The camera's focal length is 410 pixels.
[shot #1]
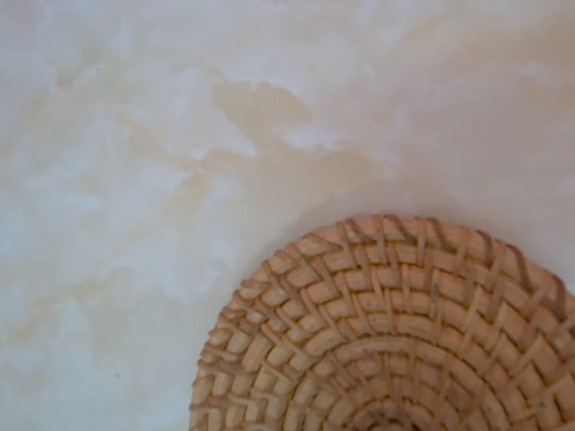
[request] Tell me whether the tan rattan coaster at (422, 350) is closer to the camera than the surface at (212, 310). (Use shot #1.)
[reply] Yes.
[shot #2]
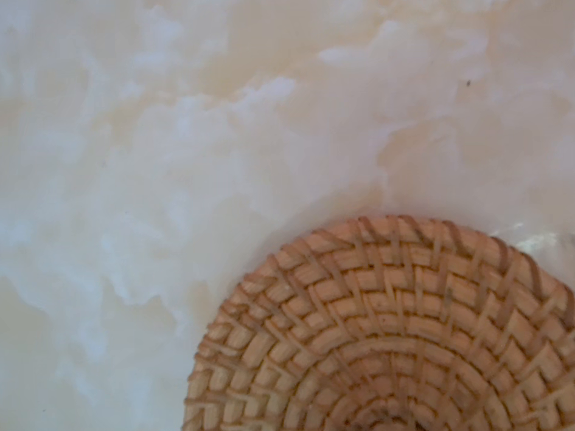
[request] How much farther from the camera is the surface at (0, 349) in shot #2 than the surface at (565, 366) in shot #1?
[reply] 5.2 cm.
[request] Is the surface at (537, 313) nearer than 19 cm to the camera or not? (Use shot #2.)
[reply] Yes.
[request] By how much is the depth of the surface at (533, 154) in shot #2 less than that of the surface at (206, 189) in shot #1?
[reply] 3.0 cm.
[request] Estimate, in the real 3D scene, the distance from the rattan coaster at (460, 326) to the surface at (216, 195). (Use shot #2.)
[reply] 6.7 cm.
